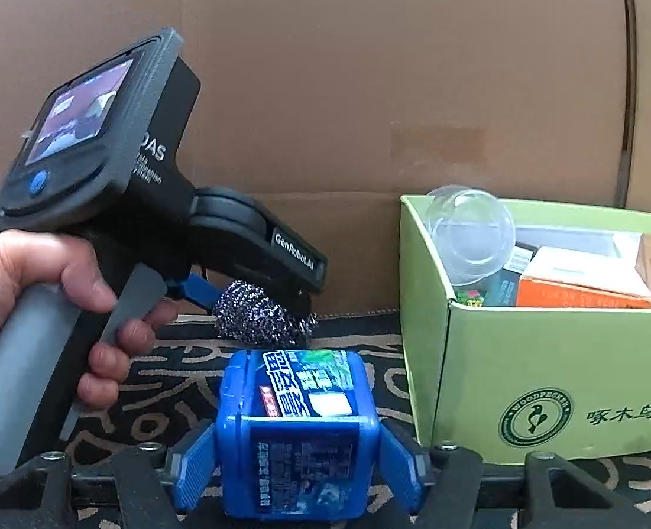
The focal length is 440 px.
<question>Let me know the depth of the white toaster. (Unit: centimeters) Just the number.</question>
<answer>Not in view.</answer>
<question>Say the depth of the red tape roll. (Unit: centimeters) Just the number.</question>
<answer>Red tape roll not found.</answer>
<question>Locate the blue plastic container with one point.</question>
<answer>x=295, y=435</answer>
